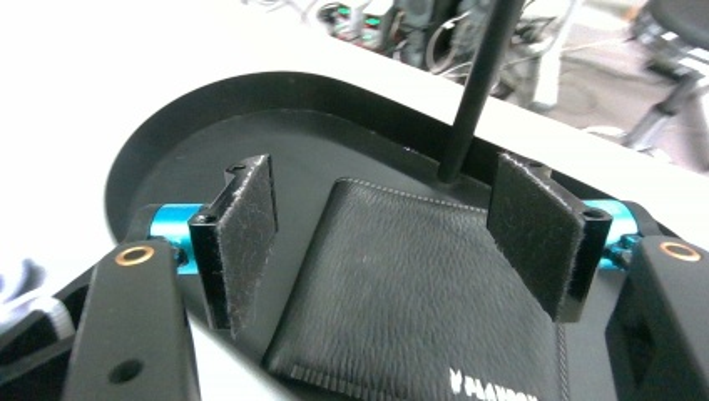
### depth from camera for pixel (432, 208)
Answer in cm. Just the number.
17

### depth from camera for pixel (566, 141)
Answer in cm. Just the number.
26

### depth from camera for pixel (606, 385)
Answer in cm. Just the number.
15

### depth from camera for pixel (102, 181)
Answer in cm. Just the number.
20

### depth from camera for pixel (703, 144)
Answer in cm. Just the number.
124

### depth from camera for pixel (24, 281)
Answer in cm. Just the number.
16

